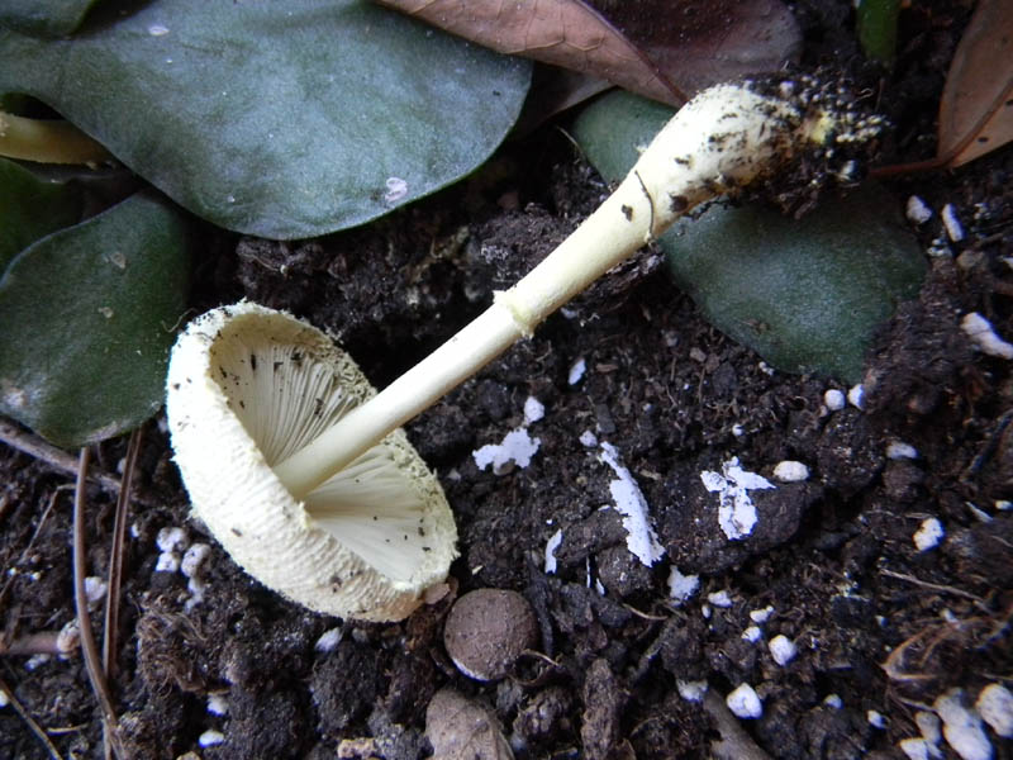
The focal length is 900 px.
Q1. Can u tell how long the mushroom stem at column 593, row 250 is
I need it in cm.
A1. Around 6.7 cm, longest side.

Q2. How big is the mushroom at column 350, row 446 along its longest side in cm?
A2. It measures roughly 8.0 cm.

Q3. Exceeds 1.9 cm in width: the mushroom at column 350, row 446?
A3. yes

Q4. How far does the mushroom stem at column 593, row 250 lie from the point of view of this shot in cm?
A4. 9.6 cm from the camera.

